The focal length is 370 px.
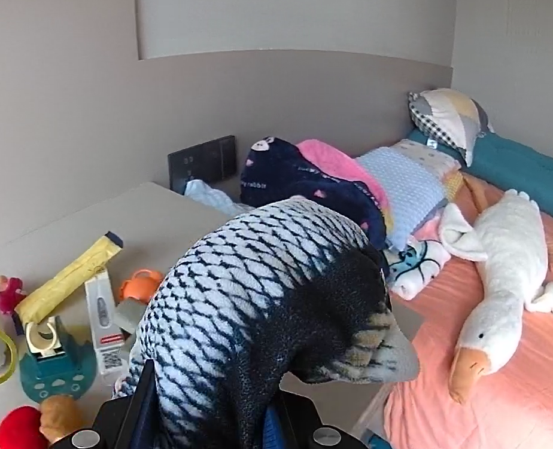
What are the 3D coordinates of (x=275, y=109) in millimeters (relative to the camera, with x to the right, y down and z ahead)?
(4, -276, 852)

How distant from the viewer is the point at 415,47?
158.6cm

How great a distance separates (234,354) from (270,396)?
0.017m

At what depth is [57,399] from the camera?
0.223 meters

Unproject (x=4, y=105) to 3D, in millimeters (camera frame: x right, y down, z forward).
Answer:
(-346, -176, 372)

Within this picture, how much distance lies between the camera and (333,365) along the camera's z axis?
0.108 metres

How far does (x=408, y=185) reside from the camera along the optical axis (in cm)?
100.5

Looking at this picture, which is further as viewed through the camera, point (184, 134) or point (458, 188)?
point (458, 188)

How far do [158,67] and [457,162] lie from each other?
1.435 metres

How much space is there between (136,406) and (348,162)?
74.1 cm

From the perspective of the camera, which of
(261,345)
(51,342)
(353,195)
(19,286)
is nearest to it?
(261,345)

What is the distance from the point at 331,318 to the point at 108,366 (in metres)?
0.238

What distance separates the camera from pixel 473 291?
2.866 feet

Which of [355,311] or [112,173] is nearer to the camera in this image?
[355,311]

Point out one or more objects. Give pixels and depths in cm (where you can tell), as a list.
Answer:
- white goose plush [501, 294]: 74.8 cm
- red heart [19, 431]: 19.1 cm
- bed [537, 414]
- plush fish [243, 306]: 9.5 cm

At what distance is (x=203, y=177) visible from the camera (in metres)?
0.727

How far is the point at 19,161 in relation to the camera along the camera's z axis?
1.373 feet

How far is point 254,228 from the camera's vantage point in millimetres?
111
